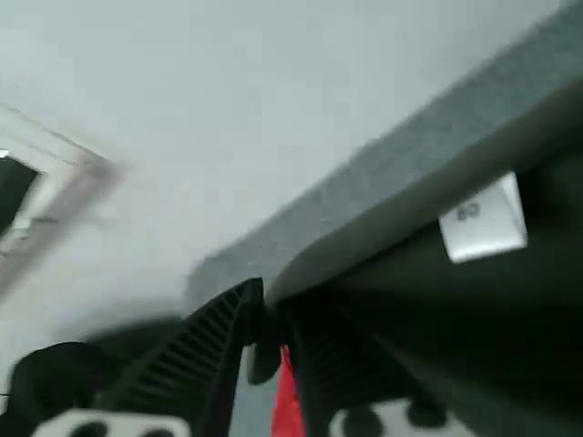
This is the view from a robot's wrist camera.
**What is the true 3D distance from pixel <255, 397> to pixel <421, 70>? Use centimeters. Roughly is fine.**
44 cm.

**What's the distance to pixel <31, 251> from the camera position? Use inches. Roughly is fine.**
27 in.

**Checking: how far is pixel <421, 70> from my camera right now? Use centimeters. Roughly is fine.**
51 cm.

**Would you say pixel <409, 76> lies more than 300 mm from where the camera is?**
Yes.

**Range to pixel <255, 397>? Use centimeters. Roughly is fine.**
48 cm.

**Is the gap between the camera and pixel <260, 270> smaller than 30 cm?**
No.

